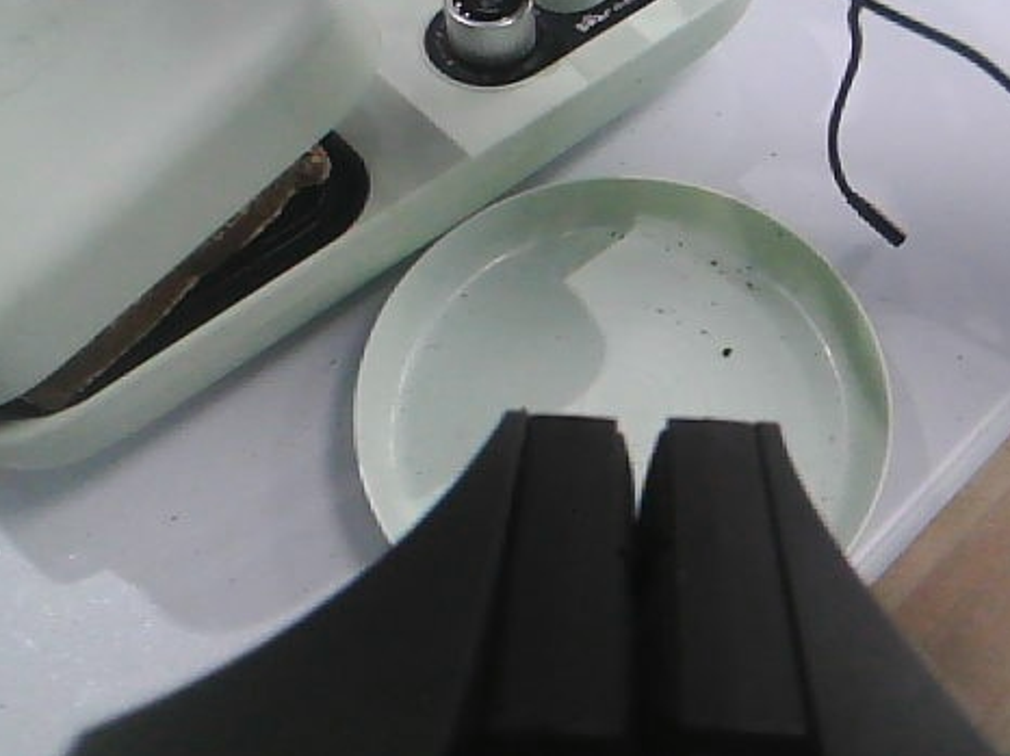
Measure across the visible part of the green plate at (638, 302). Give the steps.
Real span: about 18.2 cm
Edges: (365, 356), (883, 366)
Span in pixels = sqrt((883 - 365)^2 + (366 - 356)^2) = 518 px
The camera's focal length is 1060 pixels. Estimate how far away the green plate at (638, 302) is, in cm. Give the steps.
Depth = focal length * real span / span in pixels = 1060 * 18.2 / 518 = 37.2 cm
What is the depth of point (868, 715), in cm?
7.2
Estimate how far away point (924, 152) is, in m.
0.460
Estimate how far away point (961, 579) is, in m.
1.139
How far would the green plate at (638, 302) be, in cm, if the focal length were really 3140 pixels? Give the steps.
Depth = focal length * real span / span in pixels = 3140 * 18.2 / 518 = 110.3 cm
